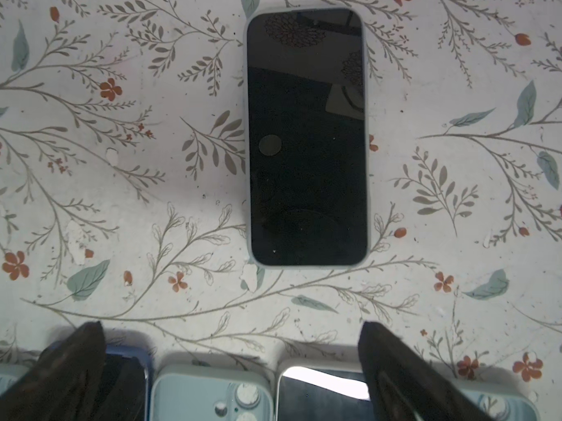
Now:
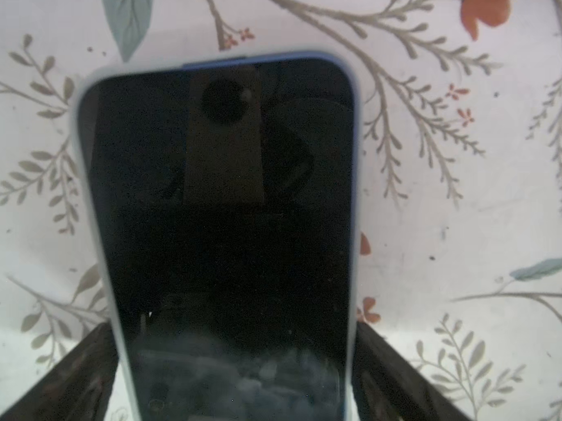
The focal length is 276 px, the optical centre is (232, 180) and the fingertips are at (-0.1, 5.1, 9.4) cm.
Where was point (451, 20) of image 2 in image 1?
out of view
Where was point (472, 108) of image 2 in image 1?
[406, 34]
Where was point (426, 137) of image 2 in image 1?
[386, 48]
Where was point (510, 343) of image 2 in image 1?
[462, 169]
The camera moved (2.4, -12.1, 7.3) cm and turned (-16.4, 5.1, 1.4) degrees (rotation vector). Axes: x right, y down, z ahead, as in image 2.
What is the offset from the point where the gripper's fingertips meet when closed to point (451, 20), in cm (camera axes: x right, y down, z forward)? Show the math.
Same point in image 1: out of view, so can't triangulate
Depth by eye ≈ 8.0 cm
Right of the camera ≈ 6.4 cm
Down from the camera ≈ -4.4 cm
Offset = (right, down, depth) − fingertips = (6.4, -4.4, 8.0) − (-0.1, 5.1, 9.4) = (6.5, -9.5, -1.4) cm
Between the fingers? no
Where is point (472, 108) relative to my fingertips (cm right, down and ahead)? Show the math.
Same point in image 1: (406, 34)
Lens distortion: small, but non-square pixels can throw off triangulation
Depth by eye ≈ 8.6 cm
Right of the camera = (x − centre x) × depth / focal length = (472 − 232) × 8.6 / 276 = 7.5 cm
Down from the camera = (y − centre y) × depth / focal length = (108 − 180) × 8.6 / 276 = -2.2 cm
Offset = (right, down, depth) − fingertips = (7.5, -2.2, 8.6) − (-0.1, 5.1, 9.4) = (7.6, -7.3, -0.8) cm
Between the fingers? no
